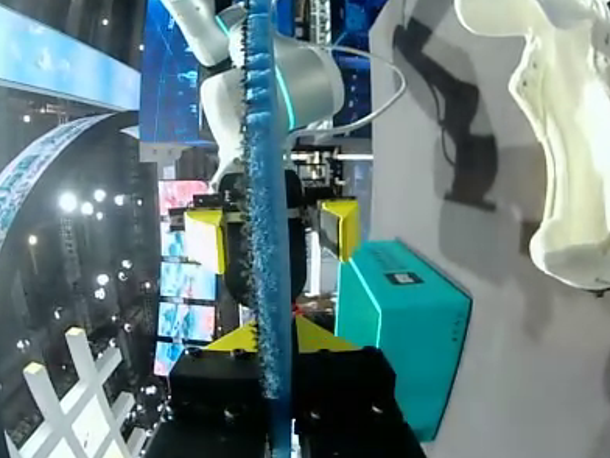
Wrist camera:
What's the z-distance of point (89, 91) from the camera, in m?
4.06
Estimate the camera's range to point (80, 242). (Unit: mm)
4763
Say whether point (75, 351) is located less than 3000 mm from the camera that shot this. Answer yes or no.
no
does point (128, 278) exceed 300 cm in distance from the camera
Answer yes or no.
yes
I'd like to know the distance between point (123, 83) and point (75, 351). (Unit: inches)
188
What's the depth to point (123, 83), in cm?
484
